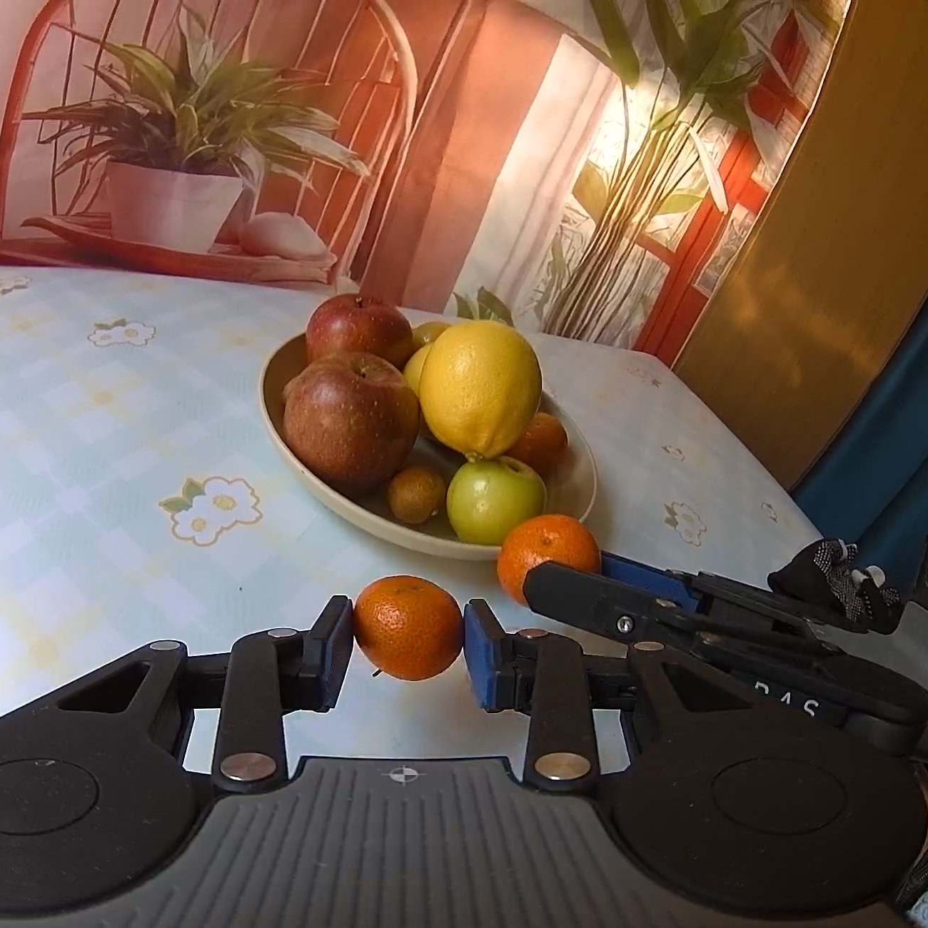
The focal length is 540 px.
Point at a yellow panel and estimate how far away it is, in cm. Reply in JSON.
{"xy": [830, 272], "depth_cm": 54.8}
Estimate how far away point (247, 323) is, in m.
0.359
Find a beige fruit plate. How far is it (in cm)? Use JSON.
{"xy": [580, 465], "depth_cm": 31.2}
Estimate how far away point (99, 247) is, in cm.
44.8
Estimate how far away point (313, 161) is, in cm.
44.7
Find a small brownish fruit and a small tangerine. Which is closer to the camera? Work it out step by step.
Small brownish fruit: pixel (417, 495), depth ≈ 24.1 cm
Small tangerine: pixel (409, 627), depth ≈ 13.5 cm
Compare the depths: 13.5 < 24.1
Answer: small tangerine
